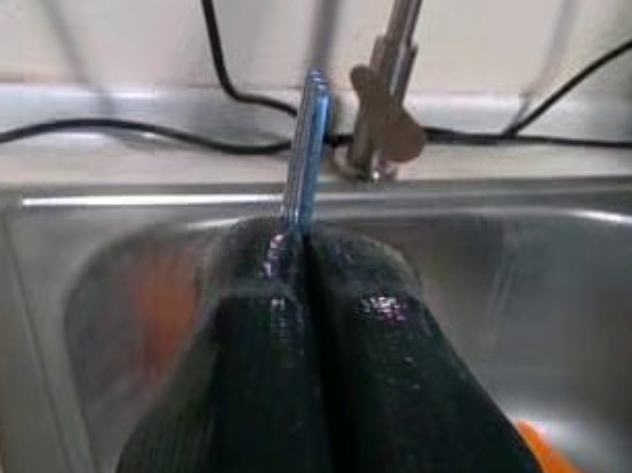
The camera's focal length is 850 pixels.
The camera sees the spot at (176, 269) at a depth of 0.46 m.
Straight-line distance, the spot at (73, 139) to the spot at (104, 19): 0.08 m.
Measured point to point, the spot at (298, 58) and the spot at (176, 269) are 0.19 m apart.
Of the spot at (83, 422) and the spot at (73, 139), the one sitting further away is the spot at (73, 139).
